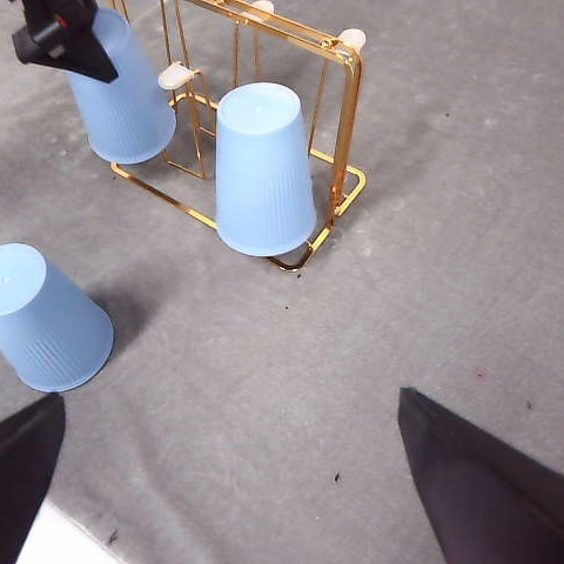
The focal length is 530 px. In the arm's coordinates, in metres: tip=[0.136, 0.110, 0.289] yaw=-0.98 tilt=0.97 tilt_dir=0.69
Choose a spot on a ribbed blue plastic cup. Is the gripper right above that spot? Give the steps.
Ribbed blue plastic cup: at (46, 326)
Where the gripper would land: (288, 557)
Offset right in the picture ≈ -0.153 m
Offset up in the picture ≈ 0.131 m
Picture right, in the arm's axes = (cos(yaw), sin(yaw)) = (cos(-0.98), sin(-0.98)) = (0.557, -0.830)
Picture up, in the arm's axes = (-sin(yaw), cos(yaw)) = (0.830, 0.557)
Move = offset right × picture right + offset up × picture up = -0.153 × (0.557, -0.830) + 0.131 × (0.830, 0.557) = (0.024, 0.200) m
New position = tip + move = (0.136, 0.110) + (0.024, 0.200) = (0.160, 0.310) m
Distance to move = √(0.024² + 0.200²) = 0.201 m
Lined up (within 0.02 m)? 0.201 ≥ 0.02, so no
